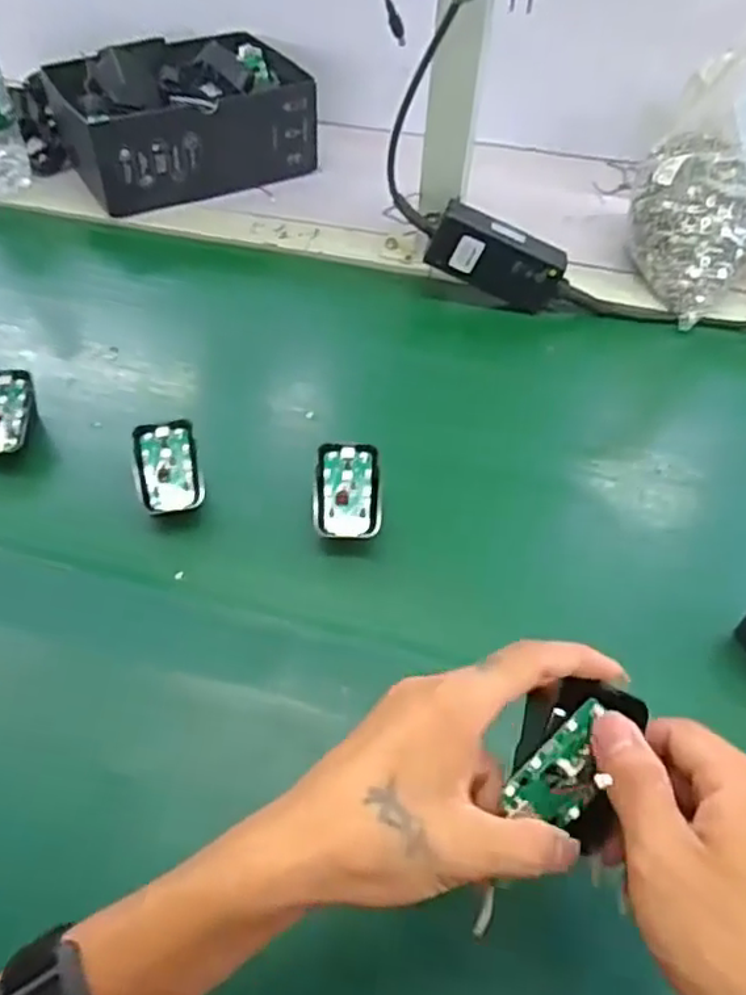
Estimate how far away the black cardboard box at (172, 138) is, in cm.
78.9
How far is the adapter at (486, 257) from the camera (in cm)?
63.6
